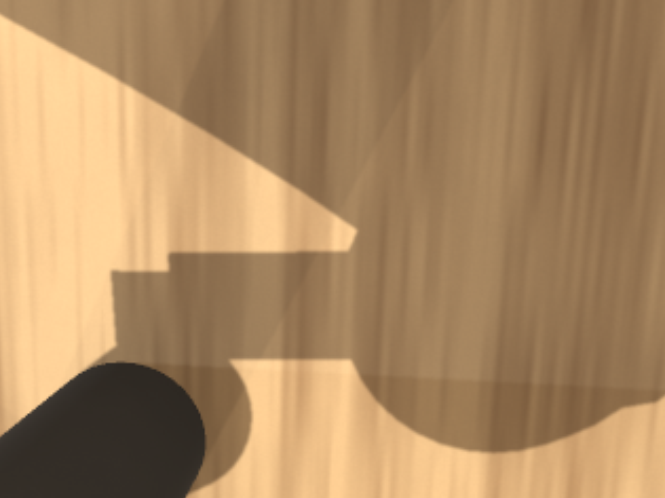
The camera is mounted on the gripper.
How far is the point at (231, 431) from the point at (224, 298) in cm? Answer in a sentence.
It's about 3.3 cm.
Is the separation between the point at (224, 298) and the camera under 25 cm? Reply YES or NO.
YES
Taking 10 cm as the threshold, is the point at (231, 431) beyond it from the camera? Reply YES or NO.
YES
What's the distance from my viewpoint to the point at (87, 321) in cm? Answer in a sentence.
The depth is 18.6 cm.
Say the depth of the point at (444, 13). In cm, please. Tell me briefly.
17.1 cm.
Please report the distance between the lens and the point at (389, 195). In cm, please. Answer in a sentence.
It's about 17.7 cm away.
depth from camera for the point at (199, 127)
In cm, please. Answer in a sentence.
It's roughly 17.8 cm from the lens.
